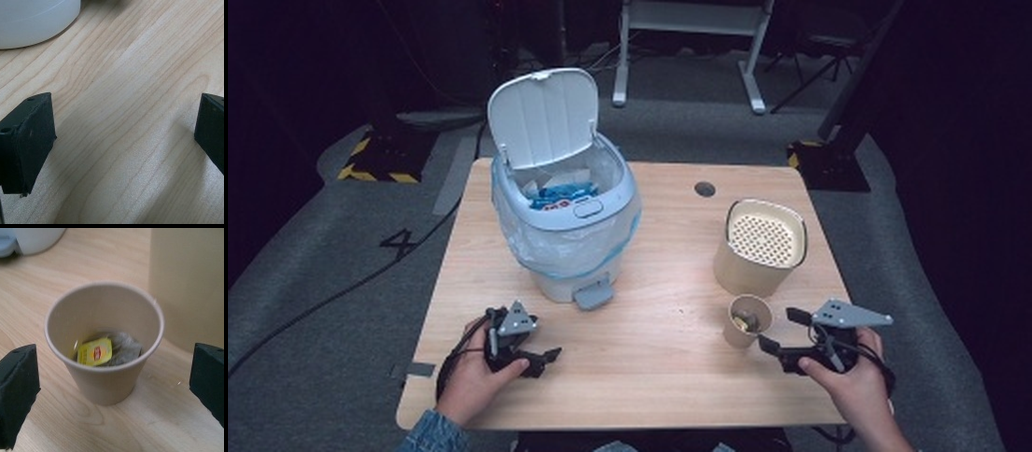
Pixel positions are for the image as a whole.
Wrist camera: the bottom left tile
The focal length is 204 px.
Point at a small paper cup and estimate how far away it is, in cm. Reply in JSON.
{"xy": [104, 354], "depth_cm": 17.1}
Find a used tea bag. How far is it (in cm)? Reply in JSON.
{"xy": [122, 347], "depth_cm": 17.6}
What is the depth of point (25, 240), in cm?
30.8
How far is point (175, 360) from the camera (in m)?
0.20
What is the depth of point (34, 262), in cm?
31.9
